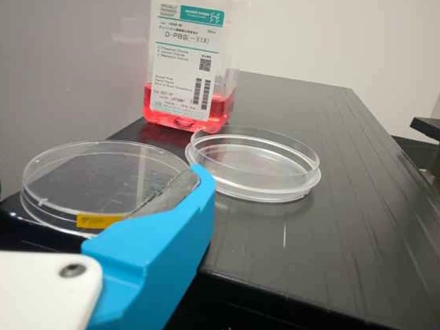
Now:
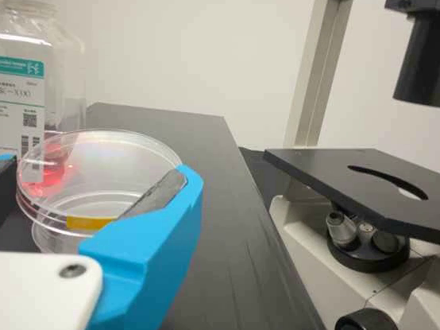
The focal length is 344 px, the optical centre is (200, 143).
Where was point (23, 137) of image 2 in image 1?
[197, 80]
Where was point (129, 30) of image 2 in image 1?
[253, 0]
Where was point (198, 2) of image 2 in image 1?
out of view
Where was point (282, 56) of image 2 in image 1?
[422, 28]
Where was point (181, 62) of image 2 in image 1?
[303, 33]
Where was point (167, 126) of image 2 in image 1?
[295, 91]
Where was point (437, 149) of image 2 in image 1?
out of view
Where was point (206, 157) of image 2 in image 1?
[342, 121]
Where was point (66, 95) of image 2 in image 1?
[234, 45]
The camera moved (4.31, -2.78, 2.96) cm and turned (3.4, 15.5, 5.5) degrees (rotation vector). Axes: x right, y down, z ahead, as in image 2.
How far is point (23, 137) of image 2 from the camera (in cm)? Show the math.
Same point in image 1: (197, 80)
Lens distortion: small
Corrected for the turn = (197, 80) rotated by (-3.4, -15.5, -5.5) degrees = (97, 104)
Shift in x = 97 - 23 = 74 px
Pixels from centre = 97 - 200 = -103 px
Depth = (focal length × move right - pixels from centre × move ahead) / shift = (344 × 4.31 - (-103) × 2.96) / 74 = (1482.64 - (-304.88)) / 74 = 1787.52 / 74 = 24.2 cm
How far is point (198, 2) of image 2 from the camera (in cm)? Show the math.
Same point in image 1: out of view, so can't triangulate
Depth by eye ≈ 95.0 cm
